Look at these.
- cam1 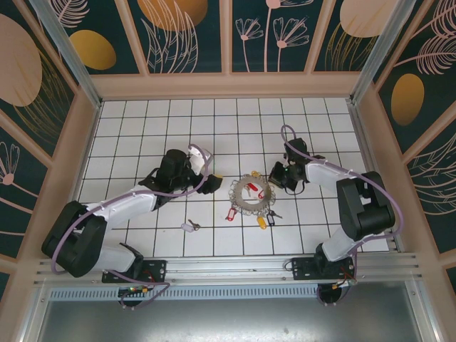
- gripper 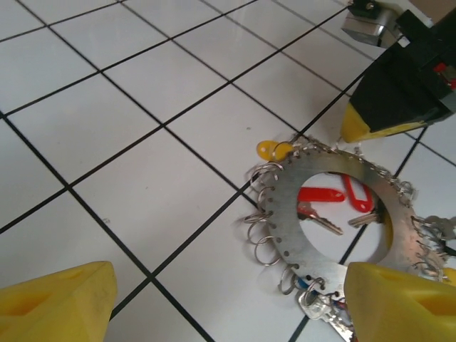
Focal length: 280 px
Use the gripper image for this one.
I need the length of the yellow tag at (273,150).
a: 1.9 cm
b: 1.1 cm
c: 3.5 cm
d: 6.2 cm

c

